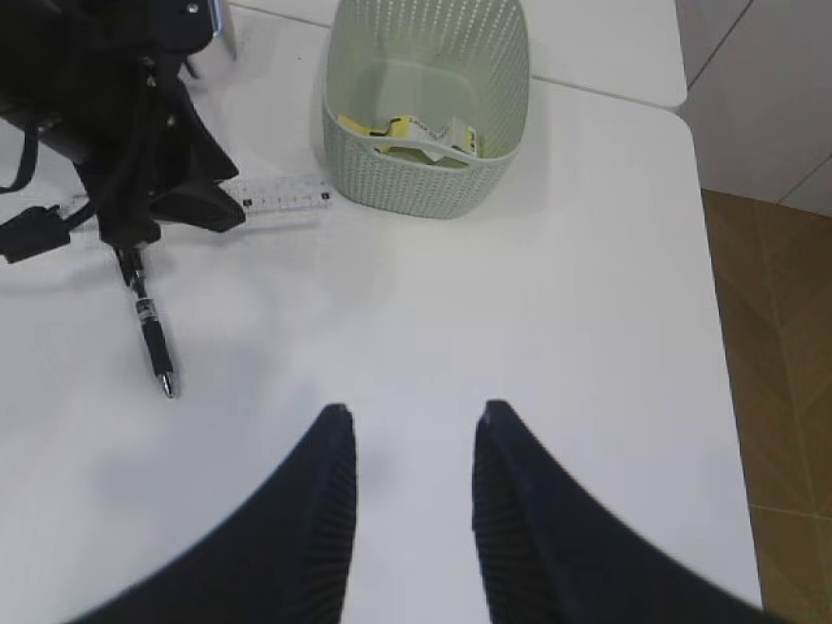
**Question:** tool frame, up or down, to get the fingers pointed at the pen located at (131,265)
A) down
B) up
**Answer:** A

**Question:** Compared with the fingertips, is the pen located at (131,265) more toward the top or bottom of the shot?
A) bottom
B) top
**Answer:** B

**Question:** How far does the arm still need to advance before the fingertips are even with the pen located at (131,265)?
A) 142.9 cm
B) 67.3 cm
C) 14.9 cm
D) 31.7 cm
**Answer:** D

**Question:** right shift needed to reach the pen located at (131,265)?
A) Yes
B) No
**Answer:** B

